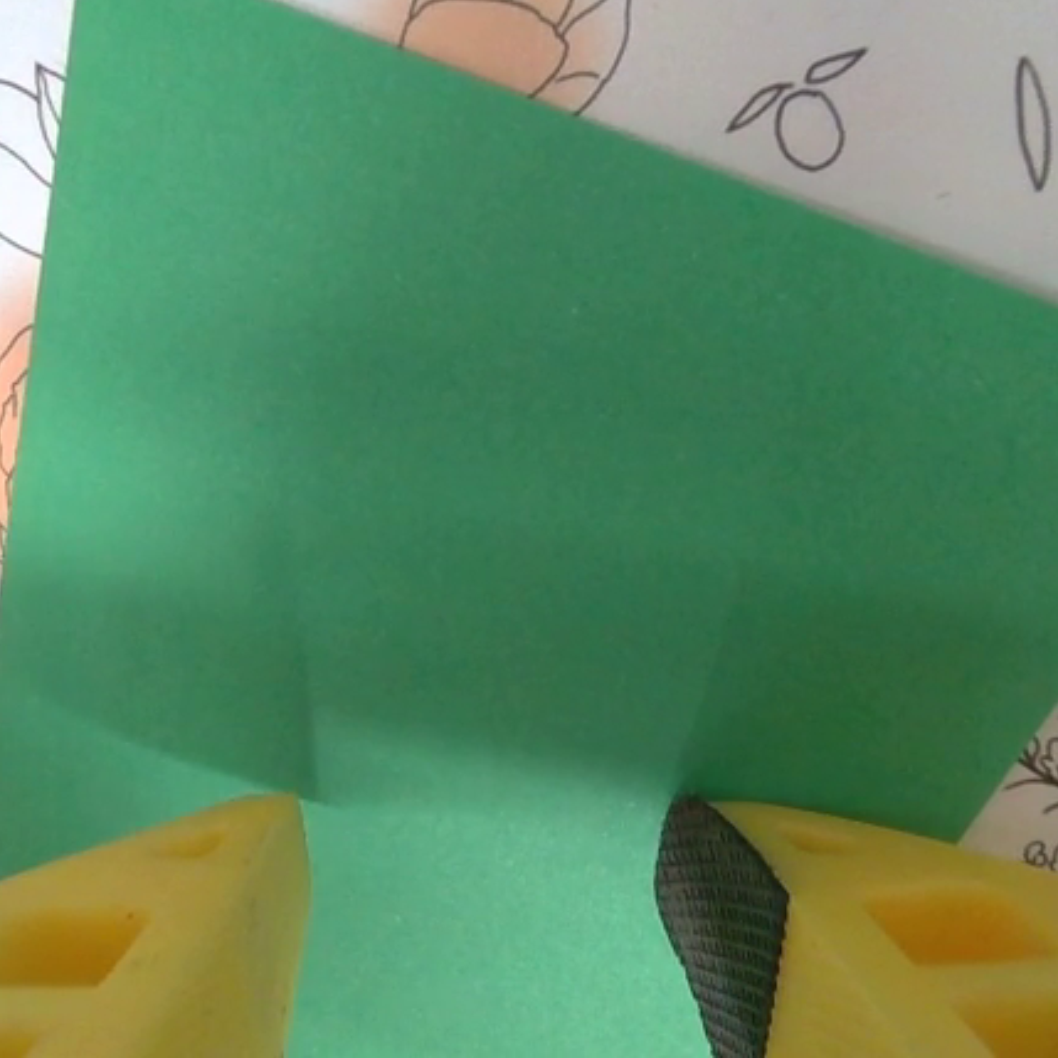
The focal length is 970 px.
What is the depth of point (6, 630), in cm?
10.6
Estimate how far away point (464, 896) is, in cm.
10.0
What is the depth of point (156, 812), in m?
0.109
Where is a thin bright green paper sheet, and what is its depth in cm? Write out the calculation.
Pixel: (504, 479)
Edges: (26, 426), (981, 801)
Span in the image = sqrt((981 - 26)^2 + (801 - 426)^2) = 1026 px
True span ≈ 9.5 cm
Distance = focal length * true span / span in the image = 970 * 9.5 / 1026 = 9.0 cm
